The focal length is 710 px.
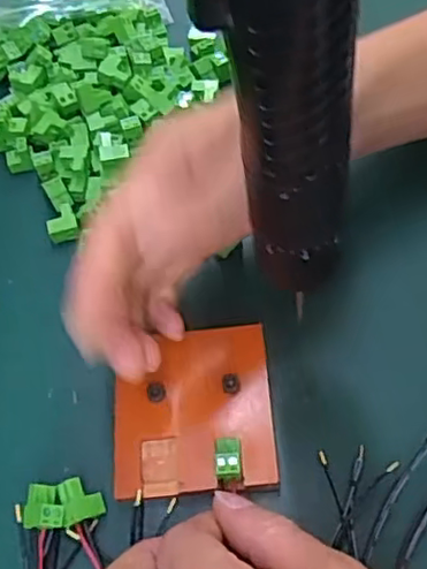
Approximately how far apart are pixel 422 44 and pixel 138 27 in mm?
199

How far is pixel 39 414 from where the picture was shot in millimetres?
352

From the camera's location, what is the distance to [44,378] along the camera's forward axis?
1.186 ft

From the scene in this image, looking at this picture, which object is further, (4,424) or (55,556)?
(4,424)

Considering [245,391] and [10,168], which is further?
[10,168]

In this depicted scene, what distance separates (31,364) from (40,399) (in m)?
0.020

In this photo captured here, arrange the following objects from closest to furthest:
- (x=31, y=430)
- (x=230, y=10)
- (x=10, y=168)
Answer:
(x=230, y=10), (x=31, y=430), (x=10, y=168)

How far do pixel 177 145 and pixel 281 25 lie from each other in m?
0.106

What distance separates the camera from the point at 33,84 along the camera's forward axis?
433 millimetres

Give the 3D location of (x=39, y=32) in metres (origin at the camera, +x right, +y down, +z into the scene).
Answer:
(-0.108, -0.157, 0.442)

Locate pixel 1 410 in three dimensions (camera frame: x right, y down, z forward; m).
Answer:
(-0.102, 0.061, 0.356)

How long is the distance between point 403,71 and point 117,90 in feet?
0.567

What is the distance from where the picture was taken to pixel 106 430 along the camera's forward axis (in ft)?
1.116

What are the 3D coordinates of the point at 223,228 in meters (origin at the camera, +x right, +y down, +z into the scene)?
(0.004, -0.022, 0.284)

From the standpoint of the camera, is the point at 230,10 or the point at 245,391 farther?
the point at 245,391

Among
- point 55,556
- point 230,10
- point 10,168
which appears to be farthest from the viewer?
point 10,168

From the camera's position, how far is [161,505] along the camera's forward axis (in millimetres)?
325

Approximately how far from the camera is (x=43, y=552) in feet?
1.029

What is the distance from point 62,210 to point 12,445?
0.418 ft

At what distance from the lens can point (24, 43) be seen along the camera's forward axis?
1.450ft

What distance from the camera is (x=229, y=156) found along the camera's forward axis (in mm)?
282

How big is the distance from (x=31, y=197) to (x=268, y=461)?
20.1cm

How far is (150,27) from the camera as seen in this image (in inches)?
18.14
